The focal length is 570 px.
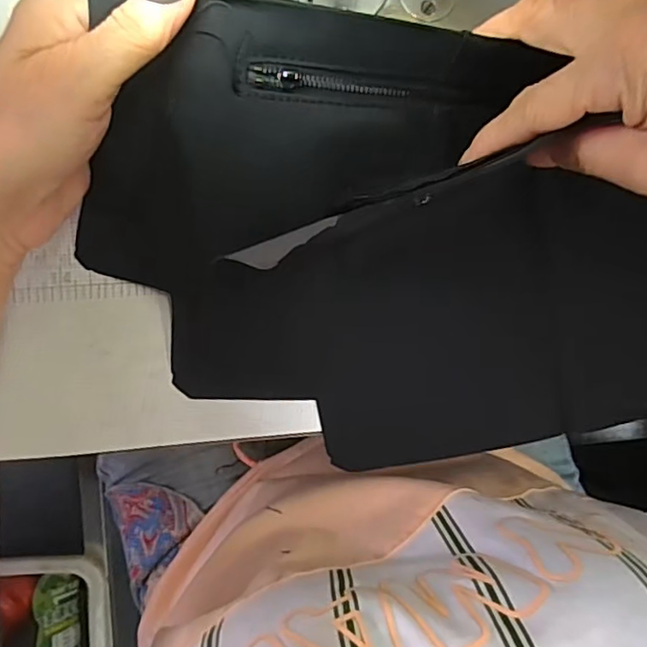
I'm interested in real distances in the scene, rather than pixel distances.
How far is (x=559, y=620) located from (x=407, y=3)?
0.252 metres

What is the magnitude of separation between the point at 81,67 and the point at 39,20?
0.022 metres

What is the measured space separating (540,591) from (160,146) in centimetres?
21.6

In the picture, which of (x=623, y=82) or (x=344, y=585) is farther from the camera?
(x=344, y=585)

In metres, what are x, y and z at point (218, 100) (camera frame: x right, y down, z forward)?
(-0.041, -0.088, 0.220)

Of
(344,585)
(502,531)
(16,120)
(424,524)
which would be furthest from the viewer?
(424,524)

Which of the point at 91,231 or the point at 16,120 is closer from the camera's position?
the point at 16,120

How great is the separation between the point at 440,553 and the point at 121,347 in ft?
0.529

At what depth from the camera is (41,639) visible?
2.527 feet

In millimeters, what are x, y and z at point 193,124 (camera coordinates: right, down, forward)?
(-52, -79, 222)

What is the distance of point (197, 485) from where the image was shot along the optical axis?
44.6 centimetres

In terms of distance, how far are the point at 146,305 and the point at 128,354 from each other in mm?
22

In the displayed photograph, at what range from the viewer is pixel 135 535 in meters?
0.448

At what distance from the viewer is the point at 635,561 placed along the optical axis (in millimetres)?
212

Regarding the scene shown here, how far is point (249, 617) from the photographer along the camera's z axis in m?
0.216

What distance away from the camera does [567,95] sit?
191mm

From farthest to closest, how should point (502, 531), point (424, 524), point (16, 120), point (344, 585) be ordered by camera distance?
point (424, 524), point (502, 531), point (344, 585), point (16, 120)

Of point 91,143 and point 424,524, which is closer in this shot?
point 91,143

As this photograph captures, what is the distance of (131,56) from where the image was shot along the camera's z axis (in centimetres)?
18.5

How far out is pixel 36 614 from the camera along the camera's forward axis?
0.774 meters

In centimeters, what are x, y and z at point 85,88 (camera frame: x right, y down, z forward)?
(-7.7, -7.6, 17.9)

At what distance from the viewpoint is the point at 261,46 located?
0.709 ft

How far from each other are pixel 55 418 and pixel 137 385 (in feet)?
0.118
